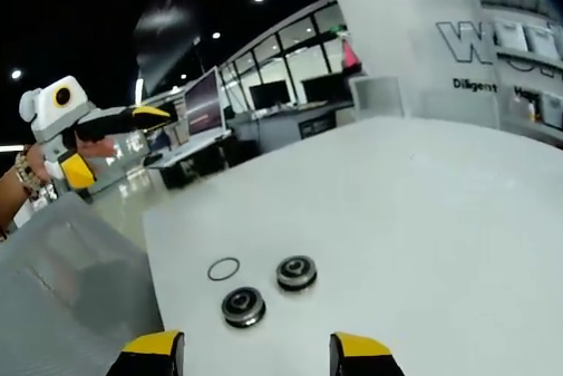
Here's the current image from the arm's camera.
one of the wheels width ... 0.042 m
